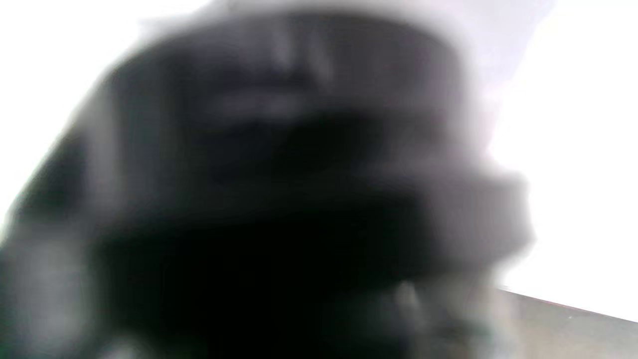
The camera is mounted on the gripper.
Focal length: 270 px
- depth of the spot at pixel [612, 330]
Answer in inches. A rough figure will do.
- Depth: 13 inches.
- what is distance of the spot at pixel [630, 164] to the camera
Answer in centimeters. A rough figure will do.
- Close to 15 centimeters.
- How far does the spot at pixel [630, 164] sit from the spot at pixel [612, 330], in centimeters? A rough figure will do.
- My estimate is 34 centimeters.
